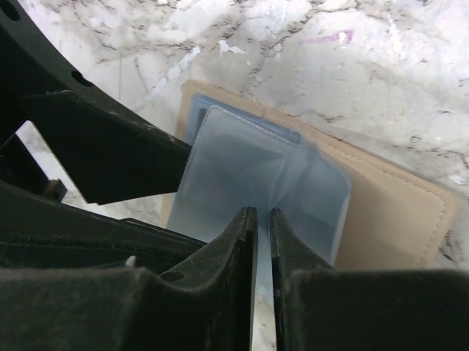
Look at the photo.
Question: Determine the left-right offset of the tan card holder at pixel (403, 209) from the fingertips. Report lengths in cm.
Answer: Right 6.1 cm

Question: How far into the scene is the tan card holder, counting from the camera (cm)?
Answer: About 14.0 cm

